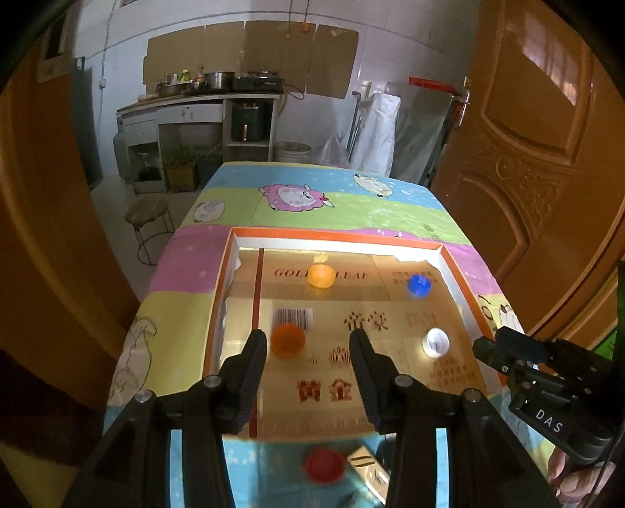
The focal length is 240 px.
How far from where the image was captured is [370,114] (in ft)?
3.66

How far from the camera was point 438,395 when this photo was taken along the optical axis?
6.7 cm

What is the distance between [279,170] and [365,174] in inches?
8.21

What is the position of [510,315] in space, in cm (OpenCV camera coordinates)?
(32.4, 6.7, 28.2)

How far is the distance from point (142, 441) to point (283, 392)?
0.15m

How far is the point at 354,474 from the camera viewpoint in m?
0.14

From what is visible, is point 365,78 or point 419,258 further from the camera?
point 365,78

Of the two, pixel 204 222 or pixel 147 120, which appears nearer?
pixel 204 222

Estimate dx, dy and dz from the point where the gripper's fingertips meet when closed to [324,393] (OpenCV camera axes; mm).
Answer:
(13, 67, 55)

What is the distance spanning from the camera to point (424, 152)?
1.15m

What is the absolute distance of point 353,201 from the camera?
0.43 m

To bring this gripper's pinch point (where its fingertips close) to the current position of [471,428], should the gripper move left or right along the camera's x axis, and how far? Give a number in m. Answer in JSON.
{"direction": "right", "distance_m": 0.050}

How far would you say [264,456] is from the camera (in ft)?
0.47

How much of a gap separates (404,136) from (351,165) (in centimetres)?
44.8

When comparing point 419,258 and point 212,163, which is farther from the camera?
point 212,163

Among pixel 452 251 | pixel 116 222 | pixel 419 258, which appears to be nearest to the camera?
pixel 419 258

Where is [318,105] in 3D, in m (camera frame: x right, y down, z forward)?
(0.066, -1.327, 1.567)

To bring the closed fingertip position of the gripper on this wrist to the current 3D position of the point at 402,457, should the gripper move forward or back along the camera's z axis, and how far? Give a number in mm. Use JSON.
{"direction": "back", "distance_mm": 85}

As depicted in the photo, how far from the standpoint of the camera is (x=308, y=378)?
194mm

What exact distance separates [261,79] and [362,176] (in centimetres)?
115.3

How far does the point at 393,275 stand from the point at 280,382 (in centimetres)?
19.4

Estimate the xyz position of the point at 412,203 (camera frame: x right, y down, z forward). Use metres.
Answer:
(0.226, -0.154, 0.478)

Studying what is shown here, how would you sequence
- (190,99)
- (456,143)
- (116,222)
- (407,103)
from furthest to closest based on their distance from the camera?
(407,103)
(116,222)
(190,99)
(456,143)

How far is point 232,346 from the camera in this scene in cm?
20.0

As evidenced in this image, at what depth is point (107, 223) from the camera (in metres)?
1.23

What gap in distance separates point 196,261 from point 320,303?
6.17 inches

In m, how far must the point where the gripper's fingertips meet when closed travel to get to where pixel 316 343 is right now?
0.09
